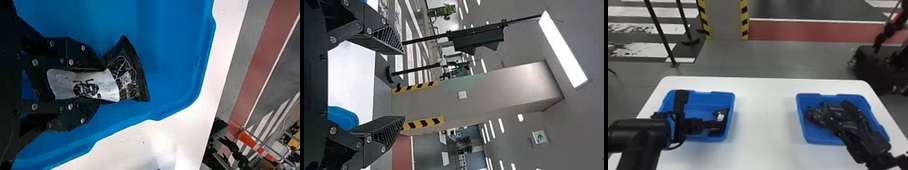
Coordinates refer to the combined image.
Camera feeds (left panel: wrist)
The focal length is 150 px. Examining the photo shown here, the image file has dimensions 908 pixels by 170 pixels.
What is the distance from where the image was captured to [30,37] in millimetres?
108

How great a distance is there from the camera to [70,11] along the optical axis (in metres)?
0.167

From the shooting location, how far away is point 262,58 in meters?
2.382

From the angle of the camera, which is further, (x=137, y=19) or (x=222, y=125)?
(x=222, y=125)

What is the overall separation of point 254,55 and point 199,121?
2.264m

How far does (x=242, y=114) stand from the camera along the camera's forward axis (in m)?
3.149

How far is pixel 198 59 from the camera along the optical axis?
0.197 m

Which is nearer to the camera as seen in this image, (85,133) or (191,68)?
(85,133)

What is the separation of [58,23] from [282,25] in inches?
115.05

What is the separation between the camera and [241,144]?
4045 millimetres

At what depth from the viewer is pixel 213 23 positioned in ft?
0.572

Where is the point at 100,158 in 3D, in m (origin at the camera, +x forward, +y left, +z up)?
(0.300, 0.097, -0.146)

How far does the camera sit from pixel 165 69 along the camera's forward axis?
245 mm

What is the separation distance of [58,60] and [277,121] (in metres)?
6.895

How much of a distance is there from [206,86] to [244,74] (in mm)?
2306

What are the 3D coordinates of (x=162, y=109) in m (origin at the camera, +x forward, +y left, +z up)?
(0.210, -0.017, -0.034)

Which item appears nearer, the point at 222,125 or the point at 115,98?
the point at 115,98

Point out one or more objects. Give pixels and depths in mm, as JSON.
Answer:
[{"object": "black packet", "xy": [122, 76], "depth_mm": 183}]
